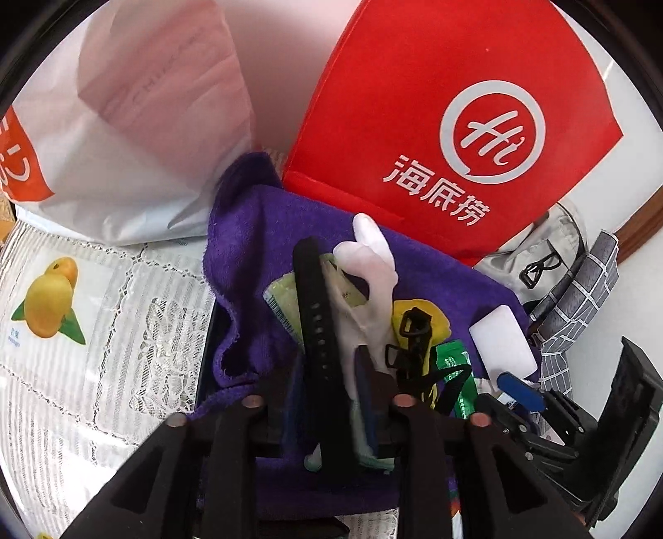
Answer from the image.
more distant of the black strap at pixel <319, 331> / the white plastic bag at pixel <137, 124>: black strap
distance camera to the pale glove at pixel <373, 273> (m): 0.146
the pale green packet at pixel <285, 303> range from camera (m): 0.153
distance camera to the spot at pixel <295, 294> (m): 0.152
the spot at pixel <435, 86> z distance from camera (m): 0.101
